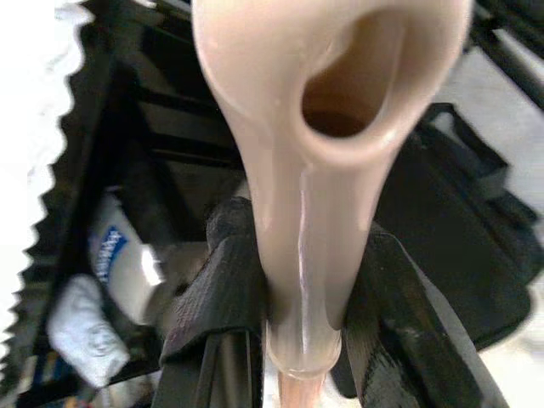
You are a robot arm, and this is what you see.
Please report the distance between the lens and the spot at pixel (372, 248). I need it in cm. 7.0 cm
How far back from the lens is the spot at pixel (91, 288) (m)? 0.815 m
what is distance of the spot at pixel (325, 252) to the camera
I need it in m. 0.062 m
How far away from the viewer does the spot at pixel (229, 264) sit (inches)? 2.6 in
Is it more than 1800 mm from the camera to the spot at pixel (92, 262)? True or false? False
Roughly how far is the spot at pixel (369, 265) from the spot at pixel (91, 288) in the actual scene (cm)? 89.1 cm
